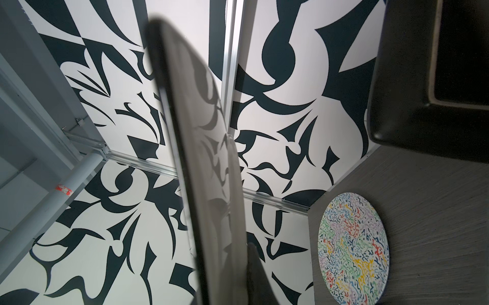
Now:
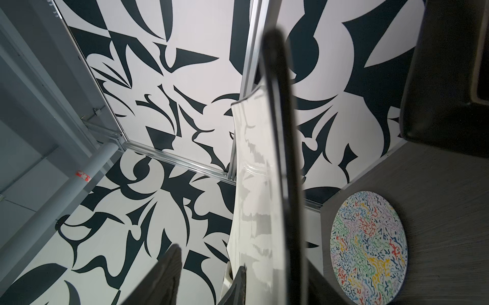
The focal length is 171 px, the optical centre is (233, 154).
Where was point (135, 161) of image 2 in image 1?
[117, 172]
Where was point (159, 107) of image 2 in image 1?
[140, 115]
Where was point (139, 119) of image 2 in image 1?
[120, 128]
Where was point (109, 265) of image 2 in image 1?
[87, 286]
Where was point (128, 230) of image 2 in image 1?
[109, 246]
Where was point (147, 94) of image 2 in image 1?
[126, 103]
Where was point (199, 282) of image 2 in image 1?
[184, 296]
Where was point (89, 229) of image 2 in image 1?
[65, 248]
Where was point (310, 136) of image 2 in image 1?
[293, 140]
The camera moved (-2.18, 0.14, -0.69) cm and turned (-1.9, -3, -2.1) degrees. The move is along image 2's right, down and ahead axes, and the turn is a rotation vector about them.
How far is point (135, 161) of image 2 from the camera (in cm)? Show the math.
Match in image 1: (117, 172)
Lens distortion: small
Without the rotation = (117, 172) rotated by (1.9, 3, 2.1) degrees = (129, 162)
Shift in x = 129 - 135 = -6 px, too small to triangulate
Depth by eye ≈ 80.8 cm
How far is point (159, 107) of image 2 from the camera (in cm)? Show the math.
Match in image 1: (140, 115)
Lens distortion: small
Without the rotation = (140, 115) rotated by (1.9, 3, 2.1) degrees = (152, 107)
Shift in x = 152 - 159 = -7 px, too small to triangulate
Depth by eye ≈ 60.8 cm
